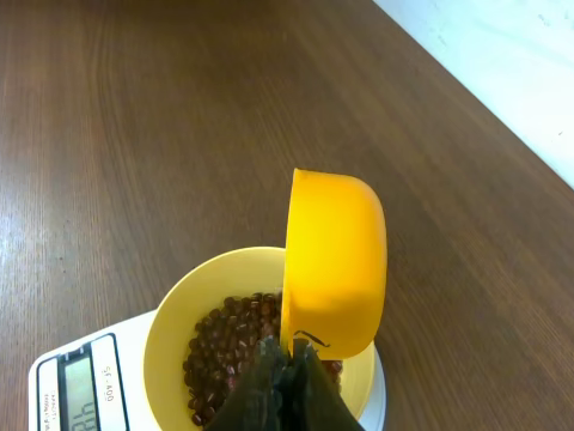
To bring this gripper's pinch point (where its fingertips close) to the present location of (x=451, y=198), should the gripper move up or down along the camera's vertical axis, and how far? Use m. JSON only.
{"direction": "up", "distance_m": 0.051}

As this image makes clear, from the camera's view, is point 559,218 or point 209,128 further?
point 209,128

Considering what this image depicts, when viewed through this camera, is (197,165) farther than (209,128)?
No

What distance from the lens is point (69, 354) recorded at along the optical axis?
0.872 feet

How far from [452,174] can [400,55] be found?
0.211 metres

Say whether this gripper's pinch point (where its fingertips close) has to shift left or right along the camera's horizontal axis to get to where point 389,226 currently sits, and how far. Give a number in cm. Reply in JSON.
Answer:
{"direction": "right", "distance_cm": 9.2}

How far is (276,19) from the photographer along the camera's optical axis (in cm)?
56.8

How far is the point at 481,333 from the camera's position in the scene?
29.1cm

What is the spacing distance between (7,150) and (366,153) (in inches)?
14.95

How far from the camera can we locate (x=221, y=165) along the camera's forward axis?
39.5cm

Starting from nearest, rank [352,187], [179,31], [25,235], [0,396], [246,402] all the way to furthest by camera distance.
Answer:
[246,402]
[352,187]
[0,396]
[25,235]
[179,31]

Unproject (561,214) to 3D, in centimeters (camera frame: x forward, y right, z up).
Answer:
(35.6, 25.5, 0.1)

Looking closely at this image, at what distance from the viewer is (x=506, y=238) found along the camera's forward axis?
34.1 centimetres

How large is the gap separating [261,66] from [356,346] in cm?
45.2

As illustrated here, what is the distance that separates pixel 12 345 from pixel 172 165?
0.203 meters

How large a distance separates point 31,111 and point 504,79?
0.530m

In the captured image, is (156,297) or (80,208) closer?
(156,297)

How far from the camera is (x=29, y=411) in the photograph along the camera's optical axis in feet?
0.817

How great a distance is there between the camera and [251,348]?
0.235m

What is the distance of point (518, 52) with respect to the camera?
38.3 cm

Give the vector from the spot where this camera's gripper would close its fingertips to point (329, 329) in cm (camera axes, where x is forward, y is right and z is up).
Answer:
(1.3, 1.1, 0.3)

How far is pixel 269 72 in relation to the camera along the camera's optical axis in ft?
1.609

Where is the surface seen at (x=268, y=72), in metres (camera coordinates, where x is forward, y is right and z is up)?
(0.491, -0.024, 0.181)

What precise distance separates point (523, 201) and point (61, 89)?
53.2 cm

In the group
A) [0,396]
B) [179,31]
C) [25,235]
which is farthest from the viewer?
[179,31]

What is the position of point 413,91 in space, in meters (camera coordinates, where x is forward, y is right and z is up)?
(0.466, 0.152, 0.149)

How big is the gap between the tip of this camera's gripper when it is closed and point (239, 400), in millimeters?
33
